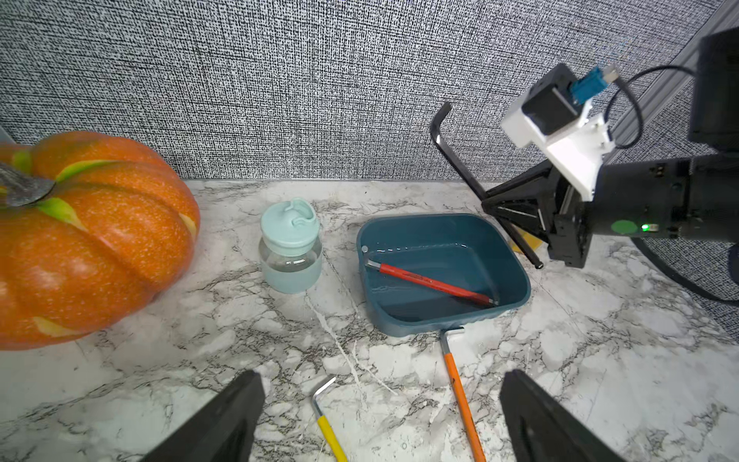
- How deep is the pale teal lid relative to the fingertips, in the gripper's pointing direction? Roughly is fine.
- 21 cm
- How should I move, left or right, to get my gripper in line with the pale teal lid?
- left
